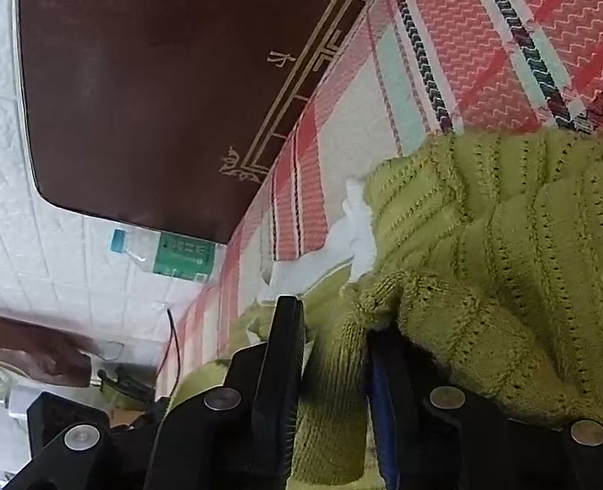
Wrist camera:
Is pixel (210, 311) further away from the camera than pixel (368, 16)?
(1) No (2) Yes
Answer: (2)
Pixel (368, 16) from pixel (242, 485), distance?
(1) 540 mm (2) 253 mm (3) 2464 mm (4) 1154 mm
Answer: (2)
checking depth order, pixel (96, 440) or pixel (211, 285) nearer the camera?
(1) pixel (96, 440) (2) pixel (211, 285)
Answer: (1)
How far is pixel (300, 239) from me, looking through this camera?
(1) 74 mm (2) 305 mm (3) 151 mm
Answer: (2)
